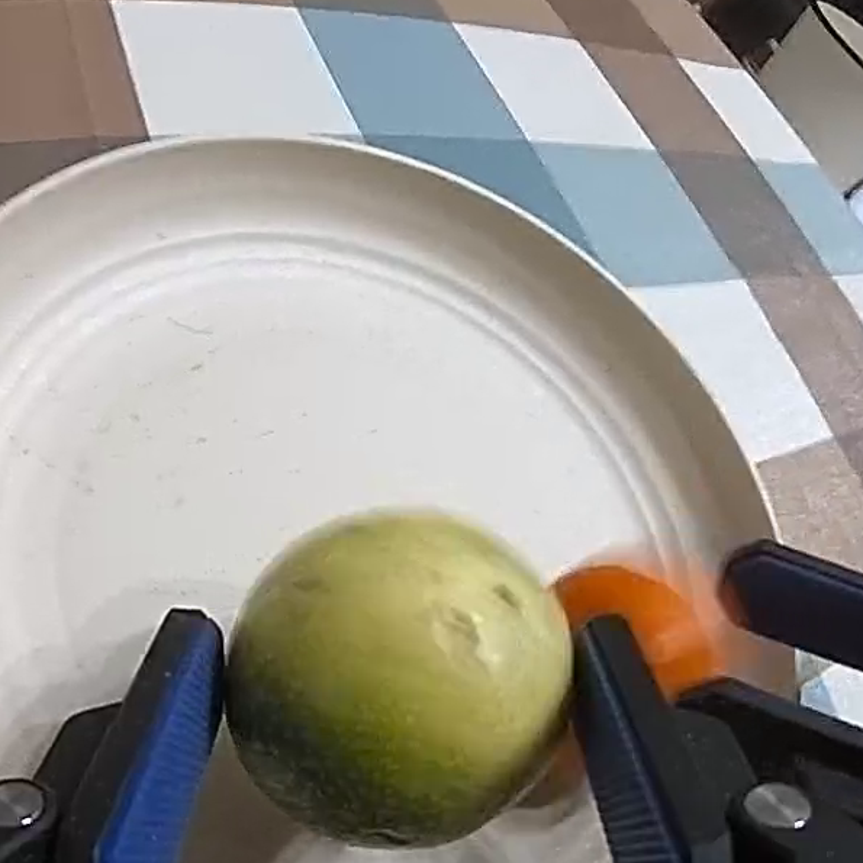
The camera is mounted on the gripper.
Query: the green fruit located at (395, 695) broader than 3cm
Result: Yes.
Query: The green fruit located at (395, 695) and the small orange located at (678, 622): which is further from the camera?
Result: The small orange.
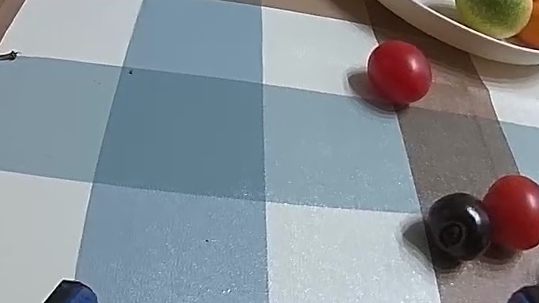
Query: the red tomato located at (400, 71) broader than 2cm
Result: Yes.
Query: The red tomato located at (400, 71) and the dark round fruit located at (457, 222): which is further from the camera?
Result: The red tomato.
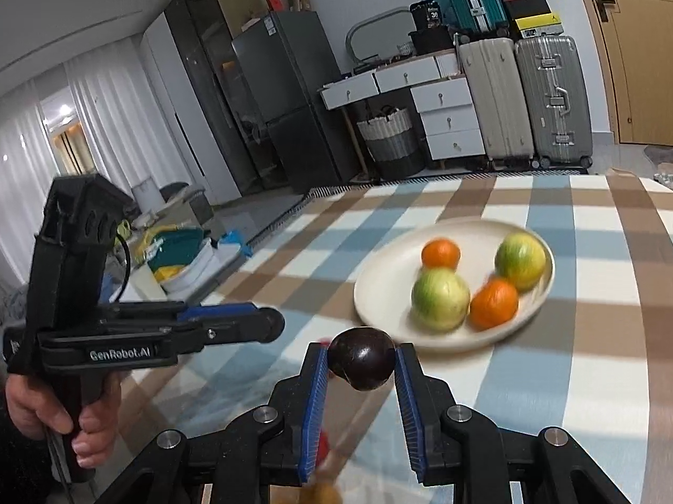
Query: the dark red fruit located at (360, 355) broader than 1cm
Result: Yes.
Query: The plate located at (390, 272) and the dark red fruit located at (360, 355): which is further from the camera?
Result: The plate.
